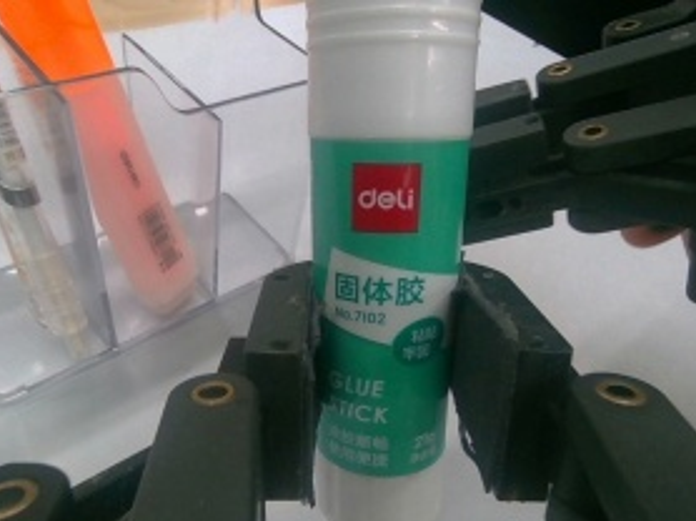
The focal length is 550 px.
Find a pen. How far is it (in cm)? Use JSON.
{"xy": [21, 234], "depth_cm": 13.5}
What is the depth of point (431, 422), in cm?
9.9
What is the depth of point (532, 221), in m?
0.113
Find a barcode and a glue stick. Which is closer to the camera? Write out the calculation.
Barcode: at (153, 219), depth ~ 16.1 cm
Glue stick: at (389, 46), depth ~ 7.6 cm
Depths: 7.6 < 16.1
Closer: glue stick
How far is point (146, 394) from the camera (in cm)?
18.4
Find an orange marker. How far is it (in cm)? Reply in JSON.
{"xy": [53, 31], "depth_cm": 14.5}
